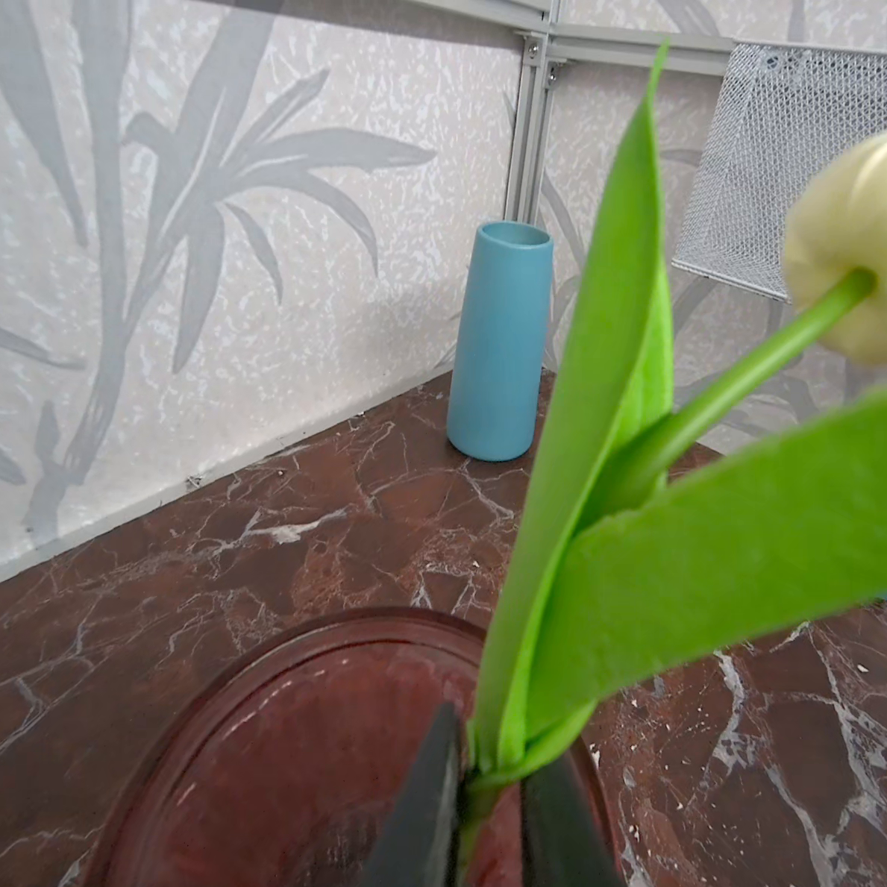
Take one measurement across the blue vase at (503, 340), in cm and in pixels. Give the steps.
Physical span: about 8.3 cm
Endpoints: (458, 335), (543, 346)
Span in the image = sqrt((543 - 458)^2 + (346 - 335)^2) = 86 px
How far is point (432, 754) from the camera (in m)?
0.08
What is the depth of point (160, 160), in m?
0.38
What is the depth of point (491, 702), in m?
0.08
